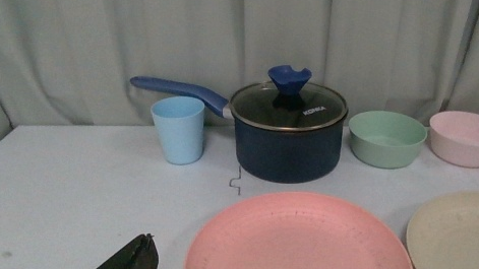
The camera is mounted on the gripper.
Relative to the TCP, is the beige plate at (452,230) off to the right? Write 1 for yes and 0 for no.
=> 1
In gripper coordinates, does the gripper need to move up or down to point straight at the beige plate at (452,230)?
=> down
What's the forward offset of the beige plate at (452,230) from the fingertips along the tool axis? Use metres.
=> around 0.292 metres
